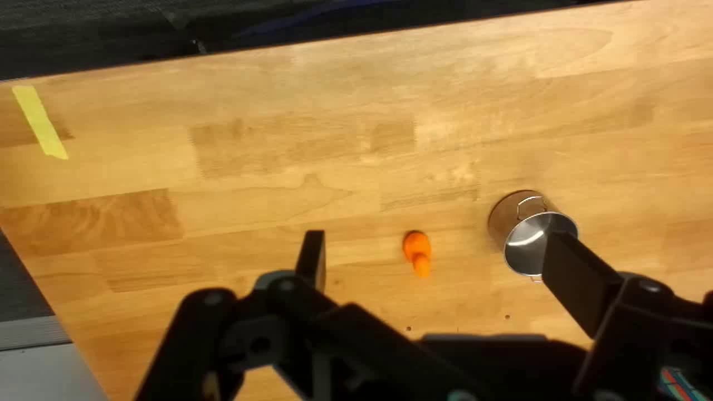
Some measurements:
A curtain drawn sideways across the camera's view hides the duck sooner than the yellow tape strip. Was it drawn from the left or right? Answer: right
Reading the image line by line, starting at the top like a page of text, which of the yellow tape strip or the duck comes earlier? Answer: the yellow tape strip
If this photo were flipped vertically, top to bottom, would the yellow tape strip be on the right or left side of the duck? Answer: left
